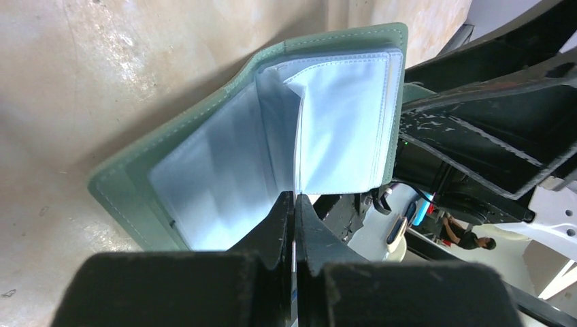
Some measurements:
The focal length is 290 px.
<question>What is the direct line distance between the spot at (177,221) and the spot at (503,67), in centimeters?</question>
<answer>That's roughly 20.3 cm.</answer>
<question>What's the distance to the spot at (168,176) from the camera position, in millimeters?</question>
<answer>120 mm or so.</answer>
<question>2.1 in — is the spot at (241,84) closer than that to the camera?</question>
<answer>nope</answer>
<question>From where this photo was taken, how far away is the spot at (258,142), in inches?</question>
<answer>Depth: 6.1 in.</answer>
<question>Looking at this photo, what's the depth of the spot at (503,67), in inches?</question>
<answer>Depth: 6.9 in.</answer>
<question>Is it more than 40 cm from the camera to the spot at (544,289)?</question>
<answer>yep</answer>
